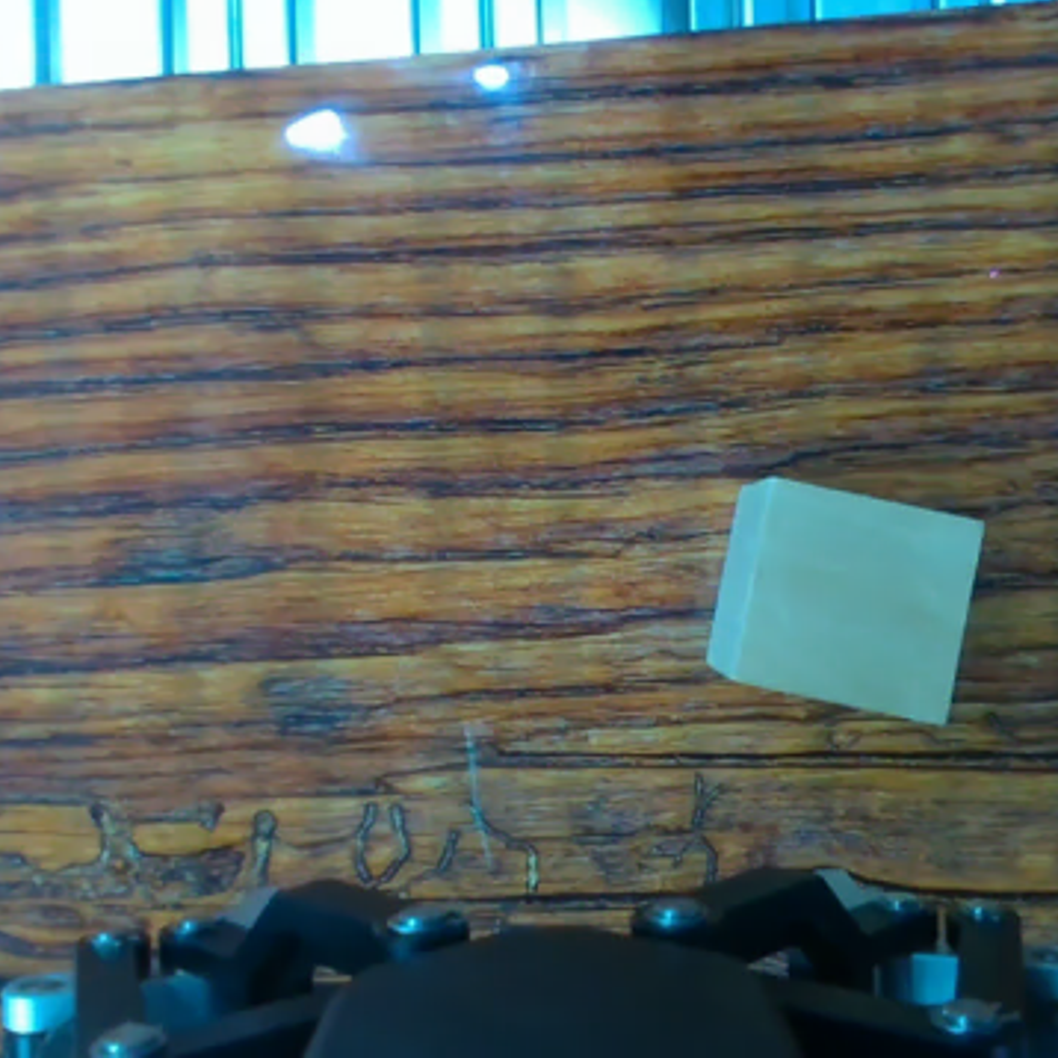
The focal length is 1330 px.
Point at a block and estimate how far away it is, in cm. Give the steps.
Position in the image: (849, 568)
Edges: (824, 698), (866, 498)
Size in the image = sqrt((866 - 824)**2 + (698 - 498)**2) = 204 px
True size ~ 5.7 cm
Distance from the camera = focal length * true size / size in the image = 1330 * 5.7 / 204 = 37.2 cm
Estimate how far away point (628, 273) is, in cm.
42.8
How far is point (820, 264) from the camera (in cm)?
42.9
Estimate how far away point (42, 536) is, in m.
0.425
